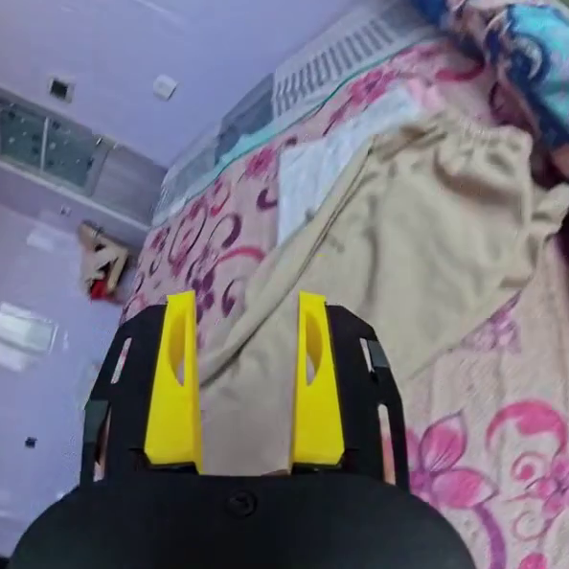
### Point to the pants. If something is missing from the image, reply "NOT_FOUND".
(407,230)

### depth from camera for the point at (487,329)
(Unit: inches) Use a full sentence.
From the viewpoint of this photo, the point at (487,329) is 8.0 in away.

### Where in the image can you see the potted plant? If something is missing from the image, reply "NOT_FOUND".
NOT_FOUND

